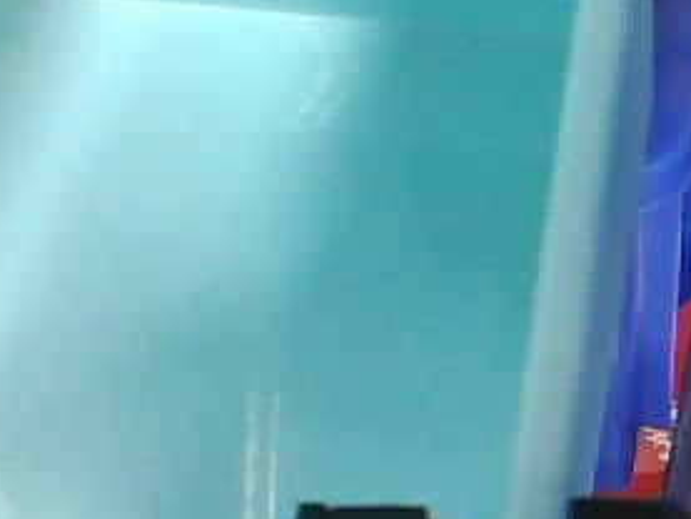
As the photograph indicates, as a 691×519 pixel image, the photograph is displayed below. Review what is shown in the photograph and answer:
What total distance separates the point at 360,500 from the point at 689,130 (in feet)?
0.361

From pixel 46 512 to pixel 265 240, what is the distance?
0.063m

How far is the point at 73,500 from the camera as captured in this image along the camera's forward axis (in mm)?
228

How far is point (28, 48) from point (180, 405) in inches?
2.96

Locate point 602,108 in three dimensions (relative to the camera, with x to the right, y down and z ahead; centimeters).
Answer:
(2.9, -1.7, 13.9)

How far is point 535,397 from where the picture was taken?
0.394 feet

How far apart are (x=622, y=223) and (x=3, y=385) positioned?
119mm

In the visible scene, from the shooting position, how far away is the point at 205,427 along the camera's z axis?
222 millimetres

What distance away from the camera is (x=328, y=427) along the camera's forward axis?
21.9cm

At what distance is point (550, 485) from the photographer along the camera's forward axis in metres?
0.111

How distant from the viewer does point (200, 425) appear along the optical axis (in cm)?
22.2

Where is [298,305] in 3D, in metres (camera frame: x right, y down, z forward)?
(-0.008, 0.008, 0.218)

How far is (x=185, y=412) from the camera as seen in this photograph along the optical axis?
0.221 metres

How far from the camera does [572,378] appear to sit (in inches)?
5.13

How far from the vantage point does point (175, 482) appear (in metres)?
0.225

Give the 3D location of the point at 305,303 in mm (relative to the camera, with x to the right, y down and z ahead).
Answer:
(-7, 8, 218)

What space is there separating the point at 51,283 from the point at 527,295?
0.087 metres
